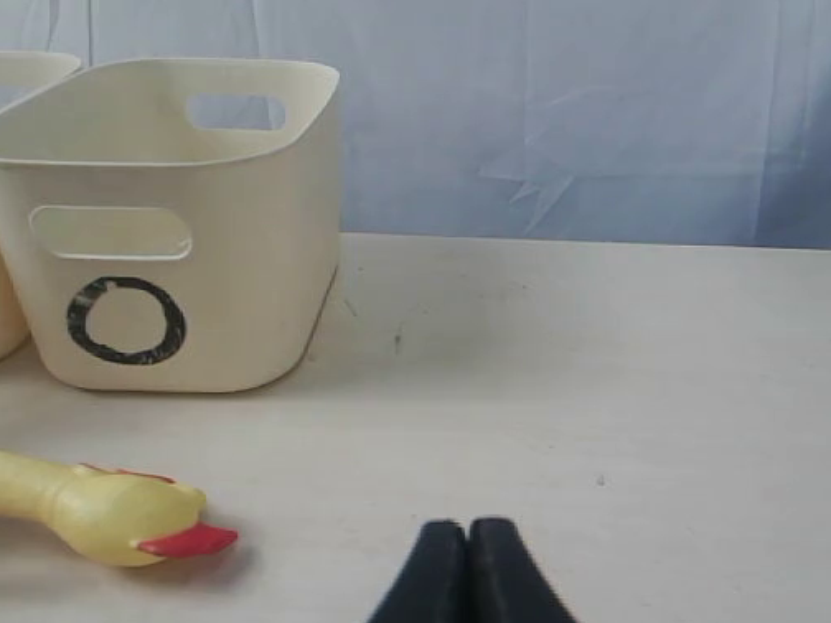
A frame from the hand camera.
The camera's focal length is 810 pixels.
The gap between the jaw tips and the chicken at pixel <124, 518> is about 27 cm.
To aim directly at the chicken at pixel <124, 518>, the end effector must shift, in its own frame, down.
